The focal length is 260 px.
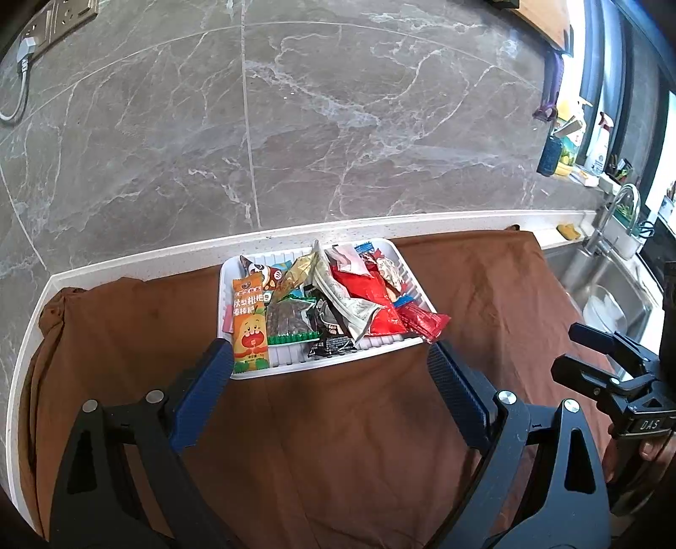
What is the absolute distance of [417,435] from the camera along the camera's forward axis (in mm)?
263

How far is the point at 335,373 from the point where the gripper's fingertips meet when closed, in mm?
233

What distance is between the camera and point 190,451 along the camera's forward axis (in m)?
0.225

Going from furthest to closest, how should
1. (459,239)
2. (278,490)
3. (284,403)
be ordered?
(459,239) > (284,403) > (278,490)

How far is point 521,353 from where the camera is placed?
1.200 ft

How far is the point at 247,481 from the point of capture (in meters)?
0.207

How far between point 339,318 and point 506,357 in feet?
0.983

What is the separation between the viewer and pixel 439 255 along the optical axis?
0.537 m

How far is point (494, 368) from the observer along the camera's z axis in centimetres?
34.1

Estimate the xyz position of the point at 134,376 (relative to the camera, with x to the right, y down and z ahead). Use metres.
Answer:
(-0.307, 0.157, 0.295)

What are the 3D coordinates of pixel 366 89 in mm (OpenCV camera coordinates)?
(51, -278, 316)

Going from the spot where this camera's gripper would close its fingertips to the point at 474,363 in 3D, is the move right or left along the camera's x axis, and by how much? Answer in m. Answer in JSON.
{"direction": "right", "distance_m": 0.225}

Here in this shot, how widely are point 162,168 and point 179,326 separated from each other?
0.830 feet

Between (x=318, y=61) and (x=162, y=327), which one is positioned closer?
(x=318, y=61)

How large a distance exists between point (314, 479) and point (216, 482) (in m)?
0.111

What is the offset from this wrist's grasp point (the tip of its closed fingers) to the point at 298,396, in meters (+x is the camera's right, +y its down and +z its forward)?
(-0.044, 0.123, 0.181)

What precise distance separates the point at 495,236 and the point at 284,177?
1.853 feet

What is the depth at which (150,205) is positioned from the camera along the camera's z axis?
1.027 ft

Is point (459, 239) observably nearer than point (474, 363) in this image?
No

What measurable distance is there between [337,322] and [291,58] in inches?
14.61

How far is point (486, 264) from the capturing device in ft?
1.740

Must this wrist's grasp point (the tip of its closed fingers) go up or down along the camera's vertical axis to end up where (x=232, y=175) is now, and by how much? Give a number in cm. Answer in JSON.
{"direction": "up", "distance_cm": 18.0}

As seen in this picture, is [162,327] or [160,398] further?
[162,327]

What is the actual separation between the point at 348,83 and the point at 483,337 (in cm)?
46.7

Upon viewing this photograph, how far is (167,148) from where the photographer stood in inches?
10.93

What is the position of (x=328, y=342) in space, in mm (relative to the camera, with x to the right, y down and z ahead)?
(-5, 88, 333)

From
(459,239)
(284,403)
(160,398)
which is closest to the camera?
(160,398)
